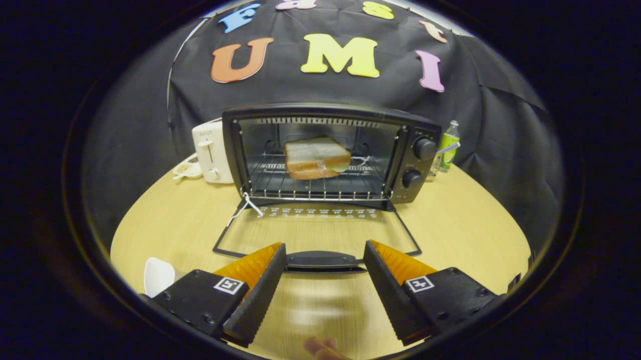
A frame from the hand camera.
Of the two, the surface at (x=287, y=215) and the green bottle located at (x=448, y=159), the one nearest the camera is the surface at (x=287, y=215).
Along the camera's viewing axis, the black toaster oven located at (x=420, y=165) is 23.8 cm out.
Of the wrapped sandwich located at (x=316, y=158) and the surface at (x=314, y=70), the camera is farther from the surface at (x=314, y=70).
